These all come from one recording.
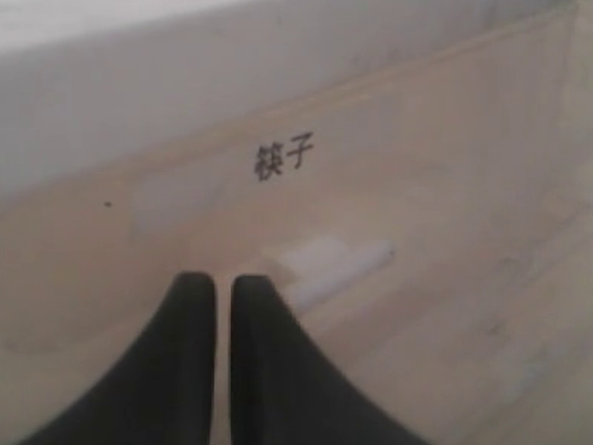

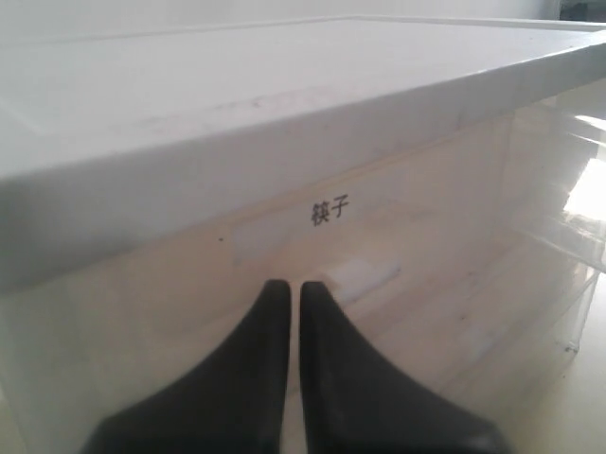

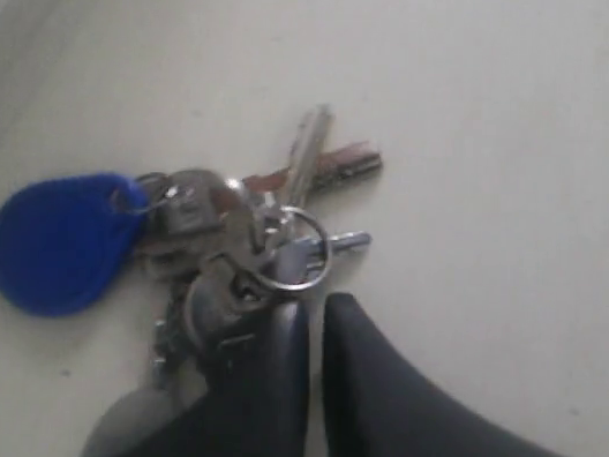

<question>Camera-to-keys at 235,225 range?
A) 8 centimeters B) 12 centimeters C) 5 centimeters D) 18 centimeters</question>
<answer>B</answer>
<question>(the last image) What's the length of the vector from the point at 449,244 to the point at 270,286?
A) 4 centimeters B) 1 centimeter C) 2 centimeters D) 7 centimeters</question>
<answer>A</answer>
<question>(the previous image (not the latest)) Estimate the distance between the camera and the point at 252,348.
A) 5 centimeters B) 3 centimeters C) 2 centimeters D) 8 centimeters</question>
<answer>D</answer>
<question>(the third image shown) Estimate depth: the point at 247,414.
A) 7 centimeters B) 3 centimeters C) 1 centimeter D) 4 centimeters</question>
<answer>A</answer>
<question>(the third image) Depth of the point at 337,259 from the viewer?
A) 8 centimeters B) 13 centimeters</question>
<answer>B</answer>
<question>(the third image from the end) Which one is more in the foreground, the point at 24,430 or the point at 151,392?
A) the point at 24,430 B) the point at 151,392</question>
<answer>B</answer>
